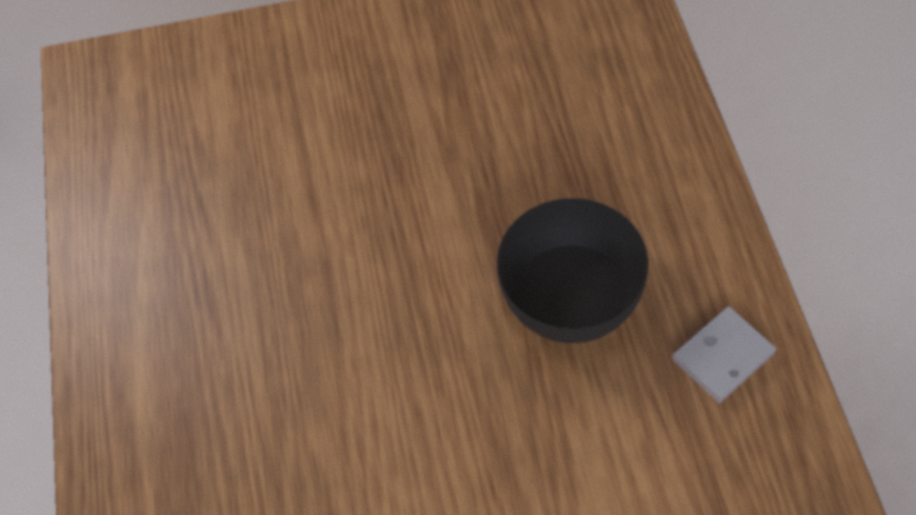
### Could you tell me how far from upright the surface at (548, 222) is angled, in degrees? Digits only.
14

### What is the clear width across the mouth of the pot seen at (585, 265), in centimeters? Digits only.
14.7

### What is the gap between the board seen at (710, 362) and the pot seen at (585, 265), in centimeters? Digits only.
5.7

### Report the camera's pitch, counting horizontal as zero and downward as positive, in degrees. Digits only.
59

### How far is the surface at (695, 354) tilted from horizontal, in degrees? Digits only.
0

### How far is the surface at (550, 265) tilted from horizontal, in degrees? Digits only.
0

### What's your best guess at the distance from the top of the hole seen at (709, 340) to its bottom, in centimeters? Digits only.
0.4

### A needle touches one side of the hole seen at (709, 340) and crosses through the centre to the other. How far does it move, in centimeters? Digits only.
1.3

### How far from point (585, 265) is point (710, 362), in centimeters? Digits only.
16.8

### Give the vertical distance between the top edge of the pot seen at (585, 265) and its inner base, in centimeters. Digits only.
6.3

